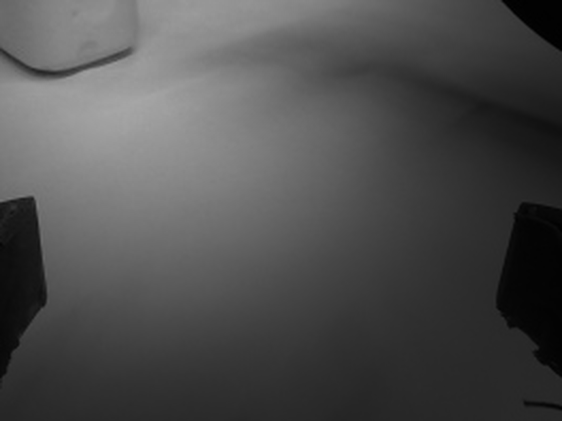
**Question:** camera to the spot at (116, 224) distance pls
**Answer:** around 19.6 centimetres

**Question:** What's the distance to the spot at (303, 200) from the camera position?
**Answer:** around 23.0 centimetres

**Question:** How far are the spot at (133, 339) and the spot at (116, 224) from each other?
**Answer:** around 5.7 centimetres

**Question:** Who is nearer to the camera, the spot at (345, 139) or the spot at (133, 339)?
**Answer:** the spot at (133, 339)

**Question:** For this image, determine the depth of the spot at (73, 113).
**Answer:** around 24.8 centimetres

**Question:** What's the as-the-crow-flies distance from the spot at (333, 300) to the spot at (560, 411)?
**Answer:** around 8.5 centimetres

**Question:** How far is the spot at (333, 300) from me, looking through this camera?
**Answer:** around 18.9 centimetres

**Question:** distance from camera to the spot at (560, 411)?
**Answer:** around 17.5 centimetres

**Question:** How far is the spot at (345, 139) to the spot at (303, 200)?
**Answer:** around 6.4 centimetres

